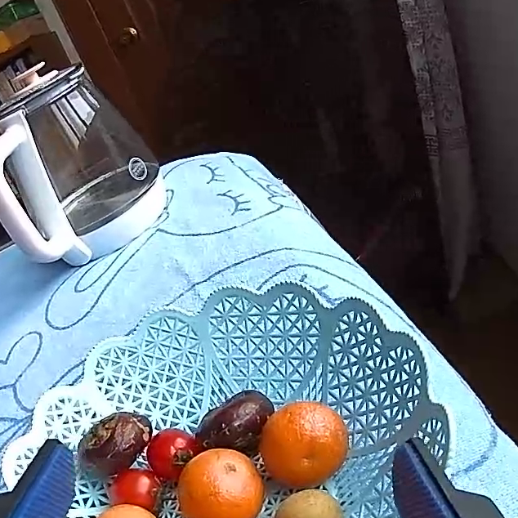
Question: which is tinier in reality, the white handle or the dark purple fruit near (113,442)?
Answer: the dark purple fruit

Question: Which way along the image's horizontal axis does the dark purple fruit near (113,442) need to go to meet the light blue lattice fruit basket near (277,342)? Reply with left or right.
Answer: right

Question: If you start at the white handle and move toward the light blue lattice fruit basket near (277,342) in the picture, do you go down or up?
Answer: down

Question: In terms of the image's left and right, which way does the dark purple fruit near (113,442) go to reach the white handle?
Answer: left

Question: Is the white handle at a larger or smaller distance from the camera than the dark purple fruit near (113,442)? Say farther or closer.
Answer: farther

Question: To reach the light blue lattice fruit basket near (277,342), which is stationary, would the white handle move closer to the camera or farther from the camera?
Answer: closer

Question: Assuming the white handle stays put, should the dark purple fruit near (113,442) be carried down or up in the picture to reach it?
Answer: up

